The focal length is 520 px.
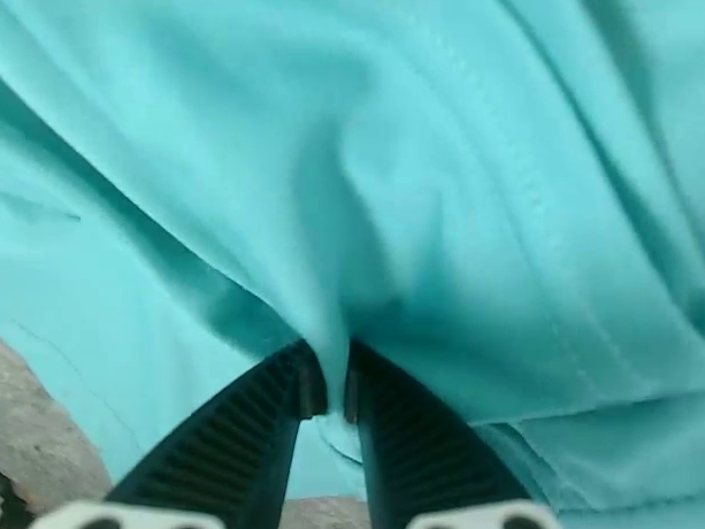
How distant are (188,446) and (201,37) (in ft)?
0.246

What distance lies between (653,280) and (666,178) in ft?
0.068

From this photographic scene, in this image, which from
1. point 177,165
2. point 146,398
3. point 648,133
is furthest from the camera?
point 146,398

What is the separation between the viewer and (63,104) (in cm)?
11.3

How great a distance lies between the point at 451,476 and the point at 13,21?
0.121 metres

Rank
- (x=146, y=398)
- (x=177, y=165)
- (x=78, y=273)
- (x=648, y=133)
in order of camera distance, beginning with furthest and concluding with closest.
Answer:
(x=146, y=398)
(x=78, y=273)
(x=177, y=165)
(x=648, y=133)

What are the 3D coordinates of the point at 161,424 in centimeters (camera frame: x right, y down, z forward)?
(-6.0, 5.0, 16.5)

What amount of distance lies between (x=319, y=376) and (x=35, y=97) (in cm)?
8.7

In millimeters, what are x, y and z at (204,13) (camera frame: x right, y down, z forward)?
(-27, -46, 96)

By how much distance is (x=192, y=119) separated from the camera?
10.7 cm

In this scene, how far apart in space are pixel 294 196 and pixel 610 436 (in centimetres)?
9.3

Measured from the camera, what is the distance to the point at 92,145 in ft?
0.381

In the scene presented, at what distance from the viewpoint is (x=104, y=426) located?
0.564 ft

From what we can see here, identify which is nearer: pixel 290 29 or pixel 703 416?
pixel 290 29

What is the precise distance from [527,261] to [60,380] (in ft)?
0.471

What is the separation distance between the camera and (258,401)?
10.5 cm

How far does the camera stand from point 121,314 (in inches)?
5.62

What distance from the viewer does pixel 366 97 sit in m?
0.099

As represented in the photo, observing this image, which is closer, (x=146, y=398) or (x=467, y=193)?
(x=467, y=193)

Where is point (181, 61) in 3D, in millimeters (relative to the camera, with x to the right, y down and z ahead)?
(-33, -39, 102)

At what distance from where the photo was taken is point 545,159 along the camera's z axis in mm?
94

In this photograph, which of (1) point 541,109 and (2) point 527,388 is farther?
(2) point 527,388

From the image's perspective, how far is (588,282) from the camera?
0.104 m
